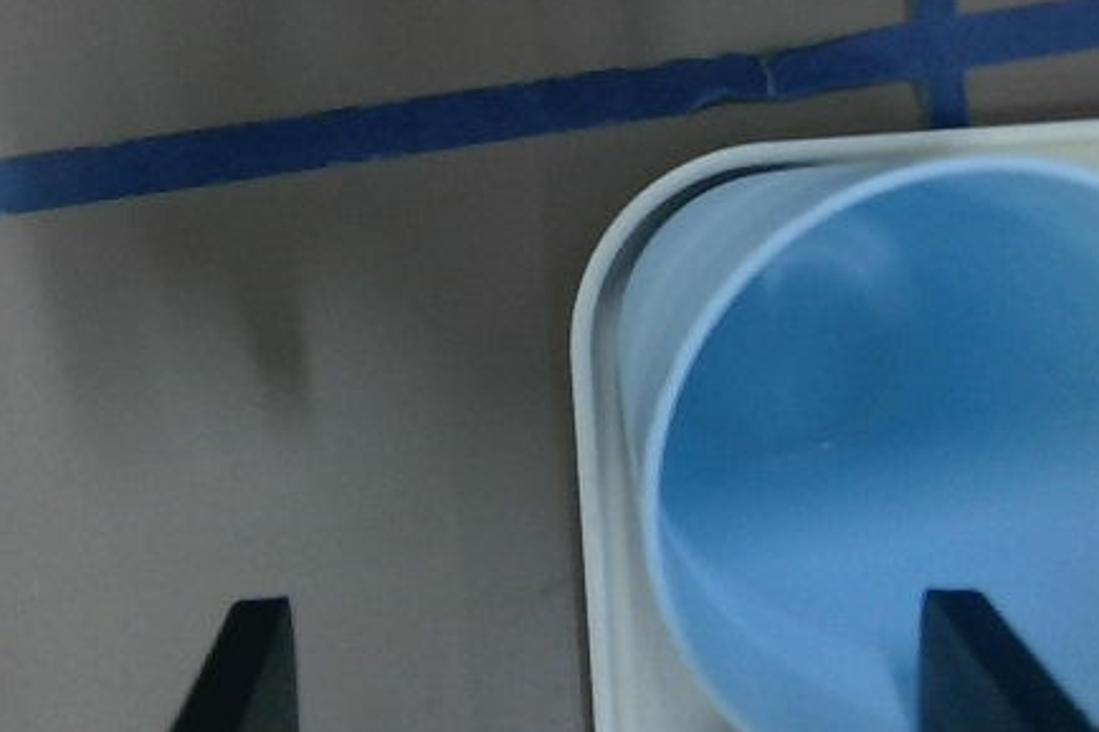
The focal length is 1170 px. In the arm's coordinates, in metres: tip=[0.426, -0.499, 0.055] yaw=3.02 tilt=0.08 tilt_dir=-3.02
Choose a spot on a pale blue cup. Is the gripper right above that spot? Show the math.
Pale blue cup: at (963, 472)
Where the gripper would land: (555, 492)
Gap right in the picture ≈ 0.061 m
Gap up in the picture ≈ 0.012 m
Picture right, in the arm's axes = (cos(yaw), sin(yaw)) = (cos(3.02), sin(3.02)) = (-0.993, 0.121)
Picture up, in the arm's axes = (-sin(yaw), cos(yaw)) = (-0.121, -0.993)
Move = gap right × picture right + gap up × picture up = 0.061 × (-0.993, 0.121) + 0.012 × (-0.121, -0.993) = (-0.062, -0.005) m
Target = tip + move = (0.426, -0.499) + (-0.062, -0.005) = (0.364, -0.504) m
Length of the move = √((-0.062)² + (-0.005)²) = 0.062 m
Lined up (within 0.02 m)? 0.062 ≥ 0.02, so no
